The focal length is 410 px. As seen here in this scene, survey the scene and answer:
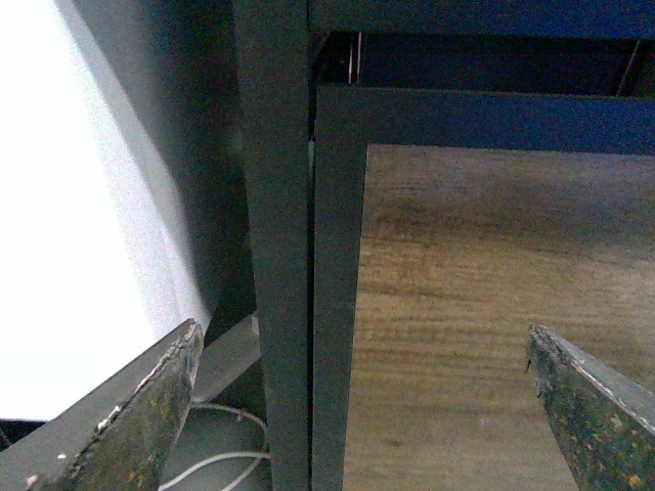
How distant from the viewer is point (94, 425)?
0.065 m

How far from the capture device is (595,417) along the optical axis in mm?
78

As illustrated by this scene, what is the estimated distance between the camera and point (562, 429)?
0.087 meters

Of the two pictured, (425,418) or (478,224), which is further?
(425,418)

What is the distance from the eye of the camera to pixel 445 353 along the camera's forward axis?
0.298m

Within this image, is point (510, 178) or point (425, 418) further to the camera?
point (425, 418)

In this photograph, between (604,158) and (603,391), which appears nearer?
(603,391)

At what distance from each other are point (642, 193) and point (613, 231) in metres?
0.025

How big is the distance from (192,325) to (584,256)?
0.242 meters

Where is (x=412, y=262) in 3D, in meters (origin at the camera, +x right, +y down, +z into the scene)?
(0.054, 0.008, 0.257)

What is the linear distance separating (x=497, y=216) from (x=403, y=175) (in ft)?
0.200

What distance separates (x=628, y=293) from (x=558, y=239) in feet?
0.218

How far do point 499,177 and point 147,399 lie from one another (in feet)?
0.678

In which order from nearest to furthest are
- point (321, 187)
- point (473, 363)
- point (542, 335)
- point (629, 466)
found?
point (629, 466) < point (542, 335) < point (321, 187) < point (473, 363)

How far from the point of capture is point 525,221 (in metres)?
0.236

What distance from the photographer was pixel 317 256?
240mm

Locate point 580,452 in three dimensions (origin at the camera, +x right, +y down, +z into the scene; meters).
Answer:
(0.051, 0.041, 0.082)

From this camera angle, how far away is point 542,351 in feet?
0.305

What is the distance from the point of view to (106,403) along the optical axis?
0.228 feet

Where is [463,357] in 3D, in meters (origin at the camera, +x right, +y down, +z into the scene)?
(0.100, 0.079, 0.298)

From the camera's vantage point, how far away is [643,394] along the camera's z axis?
0.073 metres

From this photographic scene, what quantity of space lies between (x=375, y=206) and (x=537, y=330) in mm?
149

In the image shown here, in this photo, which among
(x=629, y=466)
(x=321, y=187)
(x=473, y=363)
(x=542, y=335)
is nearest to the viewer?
(x=629, y=466)
